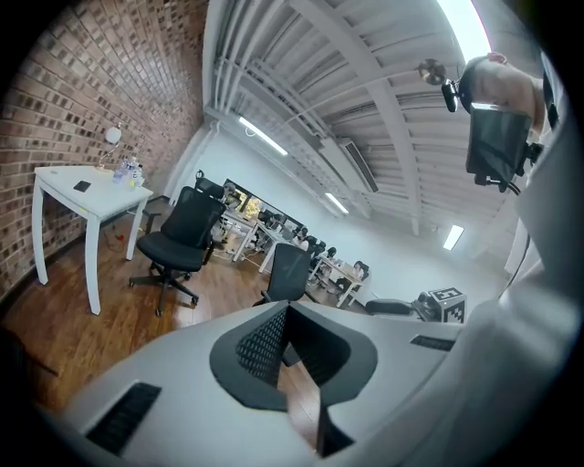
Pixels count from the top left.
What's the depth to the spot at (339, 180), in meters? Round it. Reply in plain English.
The depth is 3.2 meters.
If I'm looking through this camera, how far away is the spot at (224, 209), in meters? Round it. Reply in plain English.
About 1.5 meters.
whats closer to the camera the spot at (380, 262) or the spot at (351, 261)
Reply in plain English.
Looks like the spot at (380, 262).
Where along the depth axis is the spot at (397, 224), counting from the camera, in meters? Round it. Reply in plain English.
Its depth is about 3.7 meters.
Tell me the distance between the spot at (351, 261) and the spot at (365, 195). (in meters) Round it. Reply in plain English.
Roughly 2.2 meters.
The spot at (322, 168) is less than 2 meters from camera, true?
no
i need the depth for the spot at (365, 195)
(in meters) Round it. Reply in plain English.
The camera is 3.9 meters from the spot at (365, 195).
